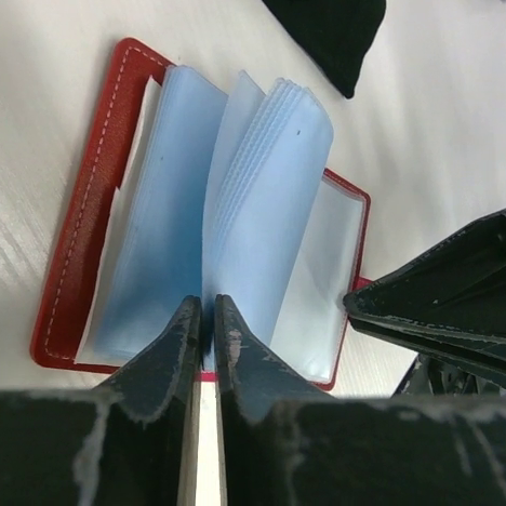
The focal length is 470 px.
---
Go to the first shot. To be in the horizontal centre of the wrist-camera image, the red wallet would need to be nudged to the right.
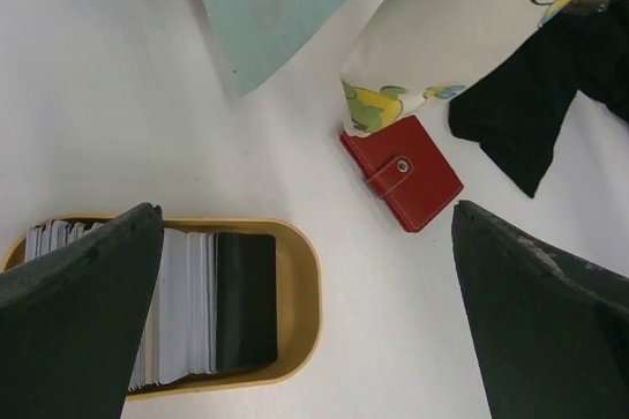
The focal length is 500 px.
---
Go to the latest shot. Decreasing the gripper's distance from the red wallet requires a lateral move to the right.
